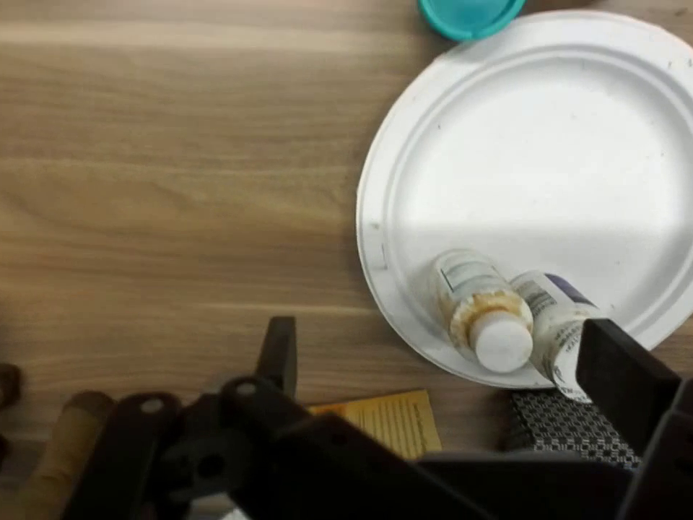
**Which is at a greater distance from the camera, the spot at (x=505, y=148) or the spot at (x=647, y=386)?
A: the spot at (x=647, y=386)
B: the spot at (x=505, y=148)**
B

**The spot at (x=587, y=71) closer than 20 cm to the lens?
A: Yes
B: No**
B

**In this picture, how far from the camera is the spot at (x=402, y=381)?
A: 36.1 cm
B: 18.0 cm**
A

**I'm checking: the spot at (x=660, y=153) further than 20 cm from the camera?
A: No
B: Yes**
B

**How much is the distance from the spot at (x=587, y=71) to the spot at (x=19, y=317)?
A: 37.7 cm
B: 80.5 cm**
A

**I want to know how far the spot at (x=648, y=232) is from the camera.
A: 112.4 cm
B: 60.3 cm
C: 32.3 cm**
C

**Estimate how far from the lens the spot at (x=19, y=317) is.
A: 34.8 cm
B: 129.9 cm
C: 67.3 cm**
A

